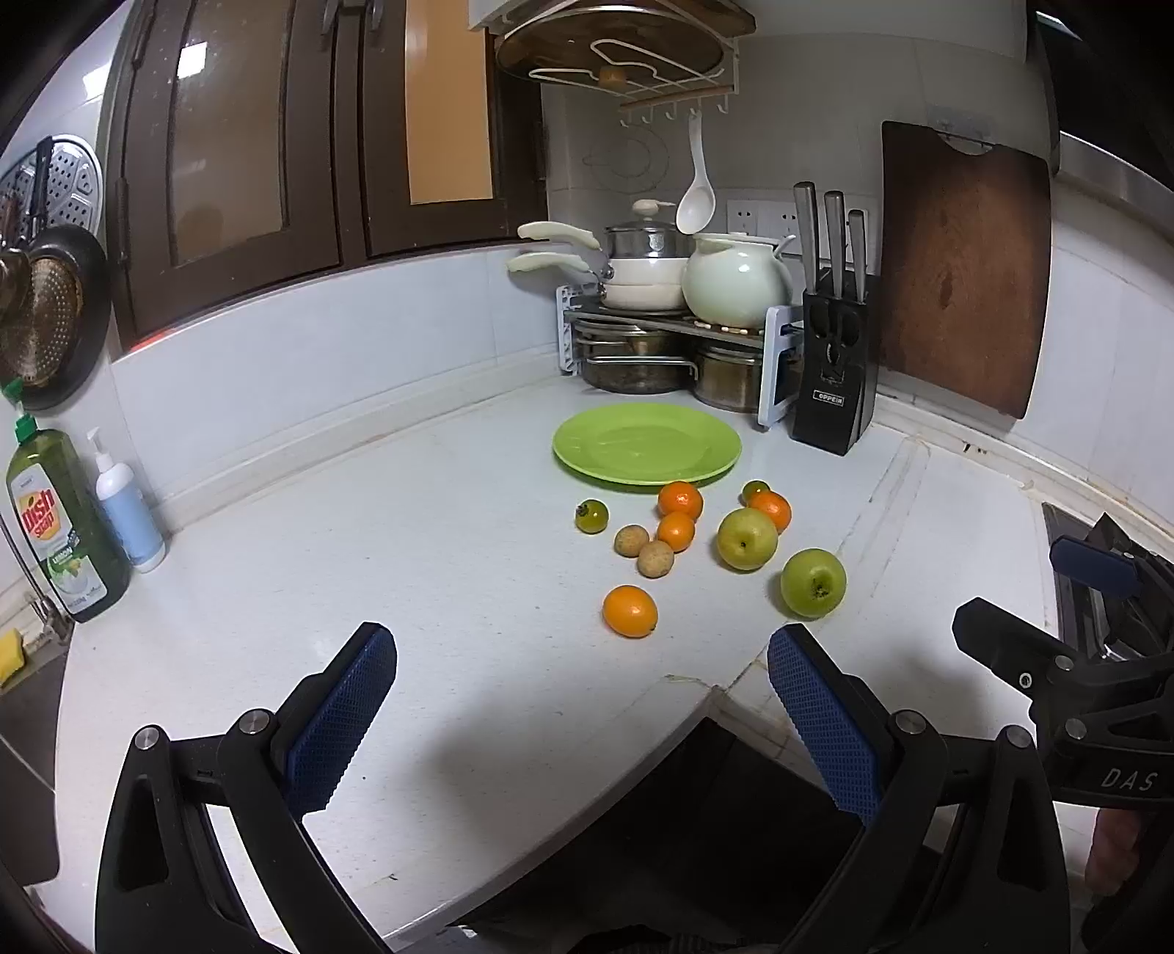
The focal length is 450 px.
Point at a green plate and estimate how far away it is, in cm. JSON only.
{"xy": [650, 445], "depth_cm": 54.3}
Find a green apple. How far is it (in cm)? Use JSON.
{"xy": [748, 538], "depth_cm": 32.9}
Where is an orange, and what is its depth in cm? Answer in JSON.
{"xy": [679, 498], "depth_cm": 39.0}
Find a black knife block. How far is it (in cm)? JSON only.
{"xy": [841, 339], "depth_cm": 44.5}
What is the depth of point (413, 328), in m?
0.61
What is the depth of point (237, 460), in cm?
48.9
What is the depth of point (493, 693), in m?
0.27
